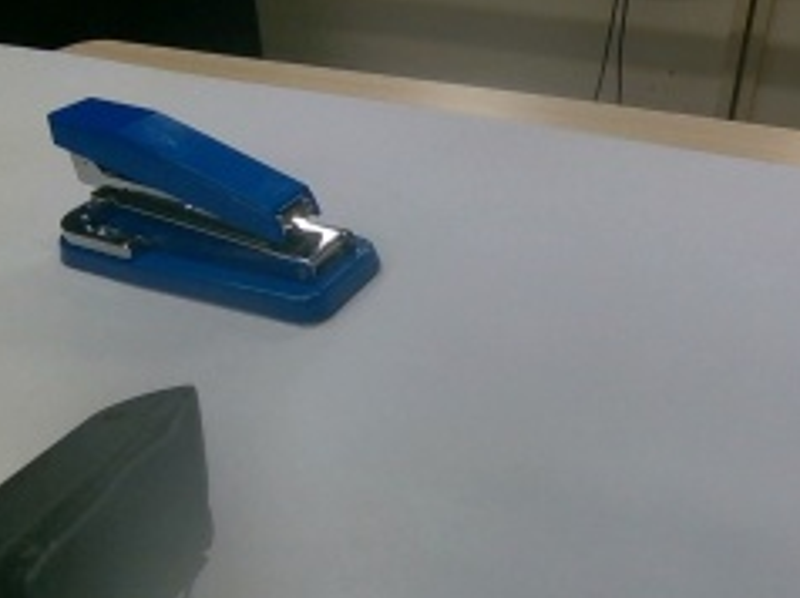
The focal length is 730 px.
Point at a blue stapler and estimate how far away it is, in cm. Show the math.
Position in the image: (196, 226)
Edges: (187, 293), (224, 146)
Span in pixels = √((224 − 187)² + (293 − 146)²) = 152 px
Actual span ≈ 5.7 cm
Distance = focal length × actual span / span in pixels = 730 × 5.7 / 152 = 27.4 cm
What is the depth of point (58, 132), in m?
0.281
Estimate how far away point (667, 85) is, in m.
1.411
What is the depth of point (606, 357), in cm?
24.4
